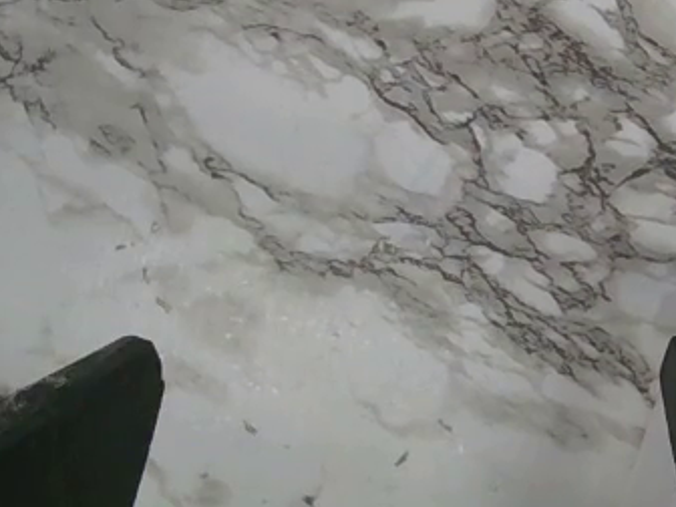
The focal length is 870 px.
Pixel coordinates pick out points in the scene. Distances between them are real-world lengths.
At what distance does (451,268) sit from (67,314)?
0.139 m

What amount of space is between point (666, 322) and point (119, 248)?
0.676 feet

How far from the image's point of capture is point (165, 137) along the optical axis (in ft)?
1.100

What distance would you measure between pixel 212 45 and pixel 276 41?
24 mm

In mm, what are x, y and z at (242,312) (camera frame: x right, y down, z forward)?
(-33, 22, 325)

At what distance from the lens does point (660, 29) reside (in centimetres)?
34.1

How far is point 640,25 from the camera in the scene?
341 mm

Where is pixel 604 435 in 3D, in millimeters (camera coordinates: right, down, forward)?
(100, 68, 316)

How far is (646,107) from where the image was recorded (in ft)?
1.103

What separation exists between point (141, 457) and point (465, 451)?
0.628ft

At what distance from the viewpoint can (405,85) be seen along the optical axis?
338mm

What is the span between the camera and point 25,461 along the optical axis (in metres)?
0.106

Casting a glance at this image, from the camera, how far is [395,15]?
0.342 m

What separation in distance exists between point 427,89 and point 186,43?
9.3cm

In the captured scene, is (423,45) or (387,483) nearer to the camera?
(387,483)

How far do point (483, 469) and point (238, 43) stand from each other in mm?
185

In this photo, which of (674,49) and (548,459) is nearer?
(548,459)

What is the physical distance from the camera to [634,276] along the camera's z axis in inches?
12.80

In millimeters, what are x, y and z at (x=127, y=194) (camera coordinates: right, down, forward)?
(-76, -22, 332)

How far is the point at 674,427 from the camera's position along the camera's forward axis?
0.454 ft
